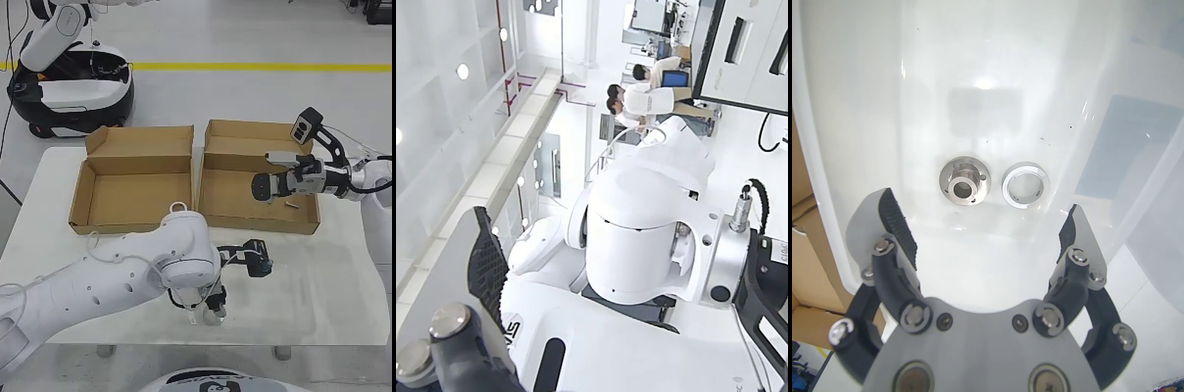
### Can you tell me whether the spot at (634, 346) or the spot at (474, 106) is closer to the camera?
The spot at (634, 346).

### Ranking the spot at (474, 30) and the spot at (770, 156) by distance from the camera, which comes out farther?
The spot at (474, 30).

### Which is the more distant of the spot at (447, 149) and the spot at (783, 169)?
The spot at (447, 149).

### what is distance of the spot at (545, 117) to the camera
7.08 m.

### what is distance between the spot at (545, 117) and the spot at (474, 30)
1.78 m.

